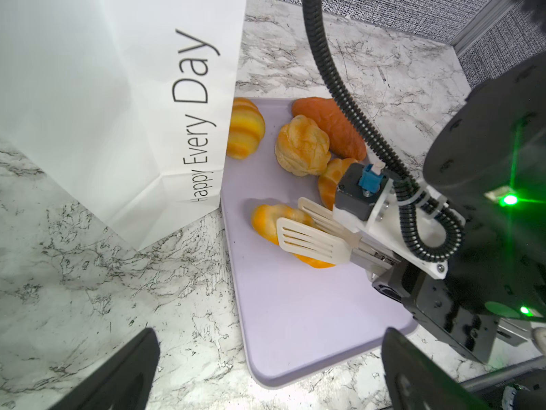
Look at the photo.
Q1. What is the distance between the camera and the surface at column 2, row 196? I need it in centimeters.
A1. 24.8 centimeters.

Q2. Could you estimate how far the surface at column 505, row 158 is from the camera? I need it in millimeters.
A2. 84 millimeters.

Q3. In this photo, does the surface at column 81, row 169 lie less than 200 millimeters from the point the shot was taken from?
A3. Yes.

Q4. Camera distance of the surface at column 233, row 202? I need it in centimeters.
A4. 32.0 centimeters.

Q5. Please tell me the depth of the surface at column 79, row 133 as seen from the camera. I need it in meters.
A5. 0.104 meters.

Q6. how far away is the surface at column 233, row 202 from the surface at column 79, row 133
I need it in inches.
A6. 8.7 inches.

